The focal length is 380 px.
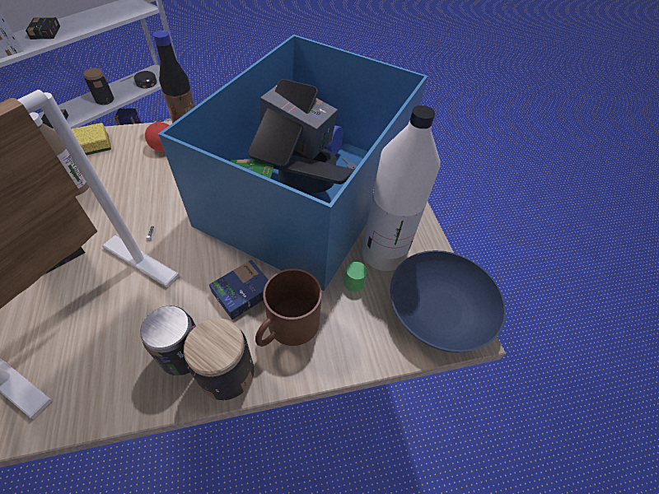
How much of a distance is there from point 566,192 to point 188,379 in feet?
7.54

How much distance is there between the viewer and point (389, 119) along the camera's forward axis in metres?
0.84

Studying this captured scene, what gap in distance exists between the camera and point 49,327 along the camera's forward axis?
62.1 centimetres

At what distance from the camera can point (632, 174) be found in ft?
7.59

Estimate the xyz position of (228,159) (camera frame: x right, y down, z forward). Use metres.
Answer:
(-0.204, -0.177, 0.774)

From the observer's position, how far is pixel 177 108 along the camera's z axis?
0.85m

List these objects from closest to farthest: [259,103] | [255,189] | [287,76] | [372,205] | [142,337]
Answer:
1. [142,337]
2. [255,189]
3. [372,205]
4. [259,103]
5. [287,76]

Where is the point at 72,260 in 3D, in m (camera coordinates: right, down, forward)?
(-0.470, 0.025, 0.700)

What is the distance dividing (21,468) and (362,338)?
1.34 m

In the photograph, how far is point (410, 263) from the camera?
0.69 m

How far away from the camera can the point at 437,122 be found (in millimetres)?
2530

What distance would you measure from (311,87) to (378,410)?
1.17m

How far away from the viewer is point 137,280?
0.68 metres

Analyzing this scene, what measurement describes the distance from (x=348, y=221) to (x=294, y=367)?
0.25 m

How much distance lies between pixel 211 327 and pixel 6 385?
322 millimetres

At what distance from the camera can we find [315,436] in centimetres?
134.7

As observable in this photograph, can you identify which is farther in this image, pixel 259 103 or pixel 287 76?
pixel 287 76

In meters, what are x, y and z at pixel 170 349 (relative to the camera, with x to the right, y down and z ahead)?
(-0.213, 0.137, 0.513)

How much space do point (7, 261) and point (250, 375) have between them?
1.162ft

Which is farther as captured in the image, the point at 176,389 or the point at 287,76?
the point at 287,76

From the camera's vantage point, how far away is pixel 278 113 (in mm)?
682

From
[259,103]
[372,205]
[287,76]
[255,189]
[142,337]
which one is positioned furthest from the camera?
[287,76]

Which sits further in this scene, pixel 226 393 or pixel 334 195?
pixel 334 195
